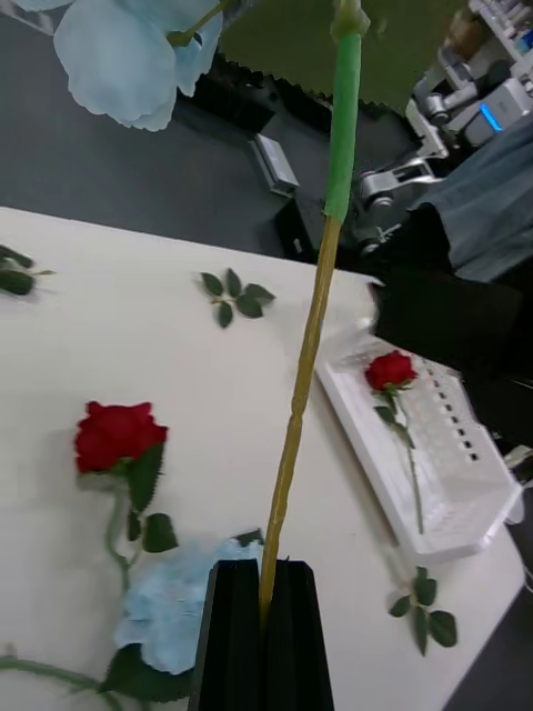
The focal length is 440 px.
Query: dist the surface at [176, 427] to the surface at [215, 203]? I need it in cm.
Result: 187.3cm.
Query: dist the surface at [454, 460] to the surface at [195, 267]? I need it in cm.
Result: 59.2cm.
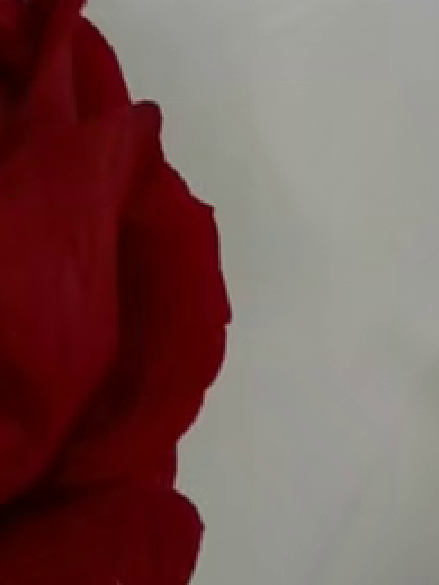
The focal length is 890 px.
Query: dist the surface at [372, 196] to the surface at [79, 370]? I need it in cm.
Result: 9.1cm.
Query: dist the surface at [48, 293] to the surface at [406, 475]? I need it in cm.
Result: 10.9cm.
